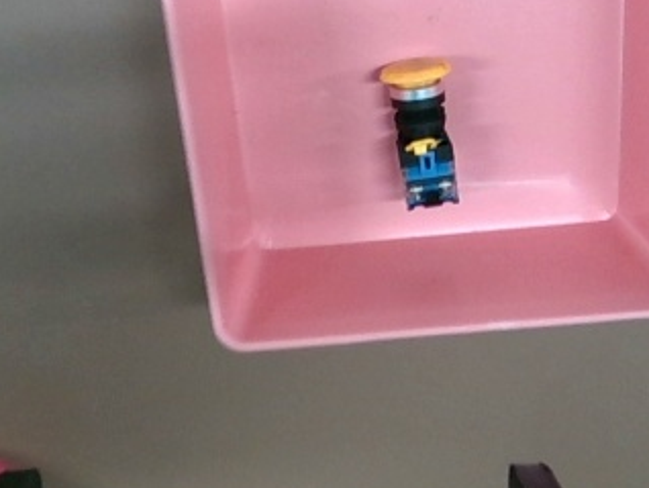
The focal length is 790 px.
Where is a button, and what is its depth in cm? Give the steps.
Location: (423, 131)
Opposite edges: (413, 60), (425, 206)
Size in the image = √((425 - 413)² + (206 - 60)²) = 146 px
Physical size ≈ 8.0 cm
Depth = focal length · physical size / size in the image = 790 · 8.0 / 146 = 43.3 cm
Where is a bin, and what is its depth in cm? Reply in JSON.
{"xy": [184, 66], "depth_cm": 35.0}
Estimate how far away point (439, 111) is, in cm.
42.6
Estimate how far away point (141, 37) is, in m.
0.44
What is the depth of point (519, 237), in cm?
46.5
